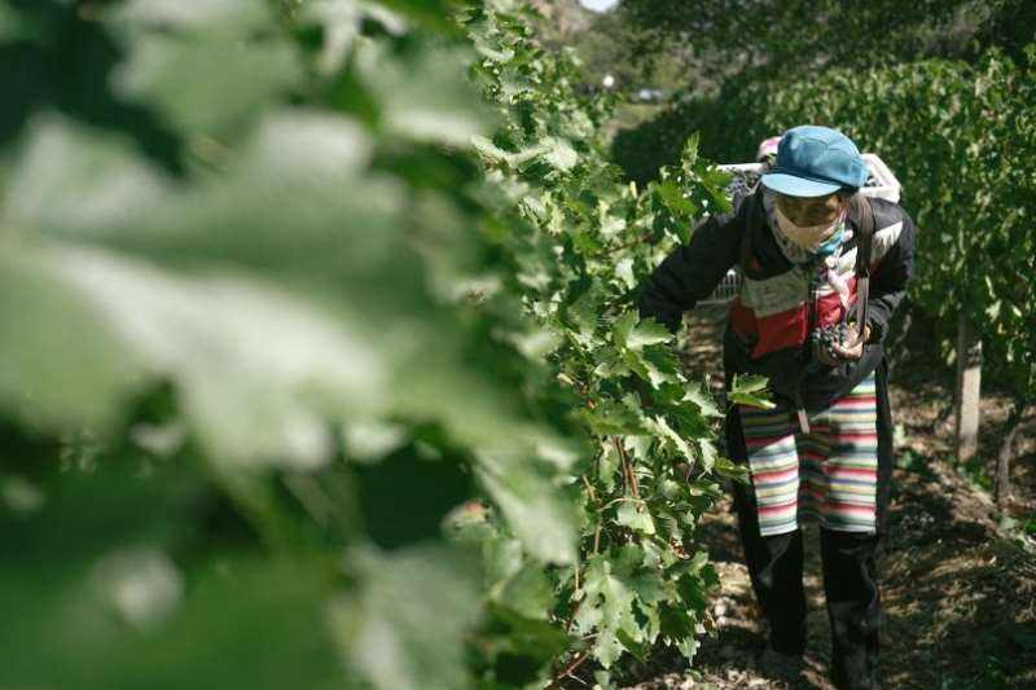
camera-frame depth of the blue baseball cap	3.04 m
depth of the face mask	3.11 m
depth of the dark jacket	3.22 m
